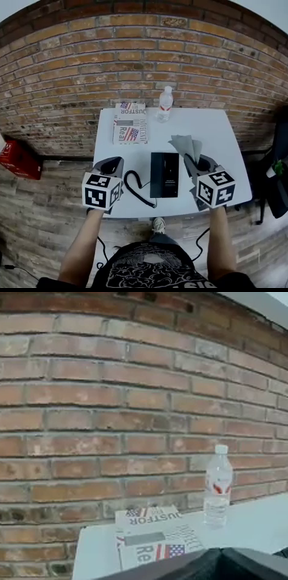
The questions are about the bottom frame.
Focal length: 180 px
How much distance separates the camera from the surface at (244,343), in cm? 53.4 cm, roughly.
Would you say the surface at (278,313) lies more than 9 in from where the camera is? Yes
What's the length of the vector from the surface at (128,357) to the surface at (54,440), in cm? About 27.5 cm apart.
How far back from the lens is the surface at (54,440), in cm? Depth: 47.4 cm.
